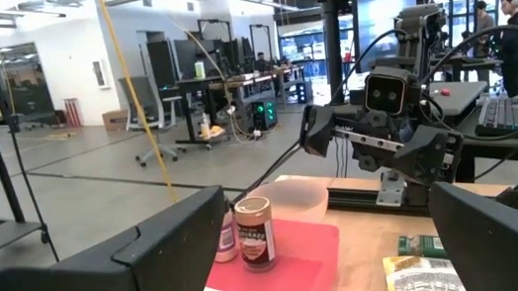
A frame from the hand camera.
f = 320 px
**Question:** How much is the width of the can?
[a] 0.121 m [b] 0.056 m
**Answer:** [b]

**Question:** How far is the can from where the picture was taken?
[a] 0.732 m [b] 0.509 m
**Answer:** [b]

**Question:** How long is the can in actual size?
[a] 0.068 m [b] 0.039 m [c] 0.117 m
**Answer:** [c]

